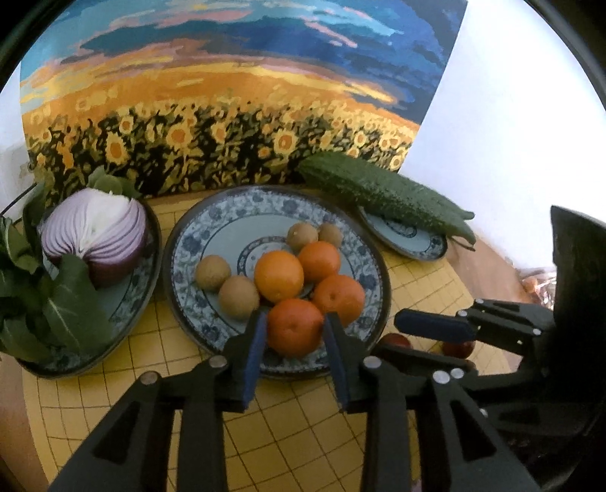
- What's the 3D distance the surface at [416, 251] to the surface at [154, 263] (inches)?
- Around 10.3 in
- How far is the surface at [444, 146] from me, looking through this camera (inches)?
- Around 11.4 in
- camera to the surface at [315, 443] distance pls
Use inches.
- Around 4.3 in
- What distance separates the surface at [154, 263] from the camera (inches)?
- Around 5.4 in
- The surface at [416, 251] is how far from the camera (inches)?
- Around 9.6 in
